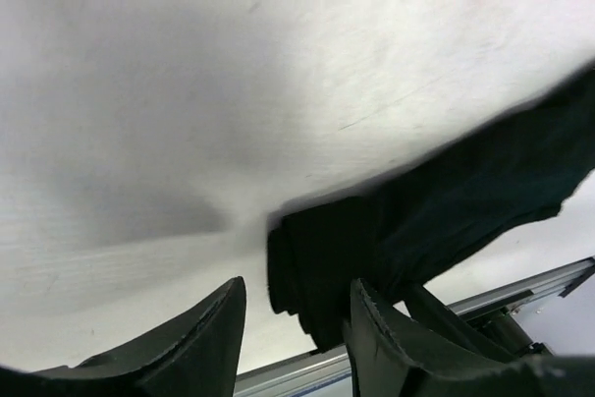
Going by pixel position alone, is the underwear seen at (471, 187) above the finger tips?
Yes.
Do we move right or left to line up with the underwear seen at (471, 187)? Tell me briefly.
Relative to the gripper, the underwear seen at (471, 187) is on the right.
